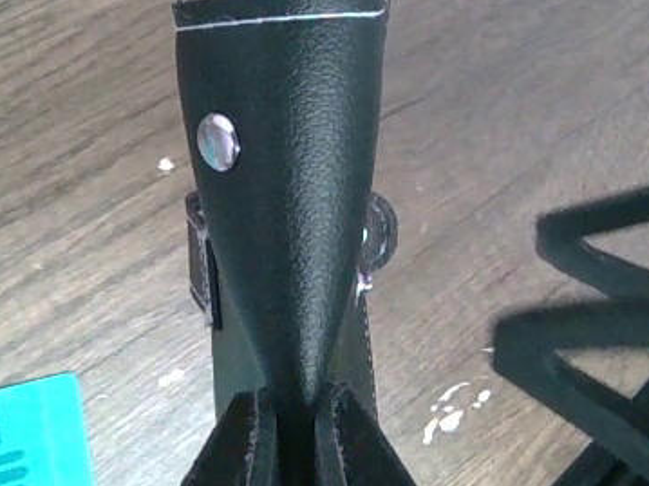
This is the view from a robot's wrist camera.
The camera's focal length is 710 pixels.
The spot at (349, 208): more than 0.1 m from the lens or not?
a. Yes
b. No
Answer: b. No
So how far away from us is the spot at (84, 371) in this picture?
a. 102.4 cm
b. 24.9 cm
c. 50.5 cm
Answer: b. 24.9 cm
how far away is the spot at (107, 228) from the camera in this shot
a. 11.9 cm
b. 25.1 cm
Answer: b. 25.1 cm
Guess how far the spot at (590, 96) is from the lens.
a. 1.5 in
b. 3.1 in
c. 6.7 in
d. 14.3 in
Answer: d. 14.3 in
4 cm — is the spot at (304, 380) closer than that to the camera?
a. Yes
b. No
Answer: b. No
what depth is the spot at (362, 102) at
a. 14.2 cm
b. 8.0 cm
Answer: b. 8.0 cm
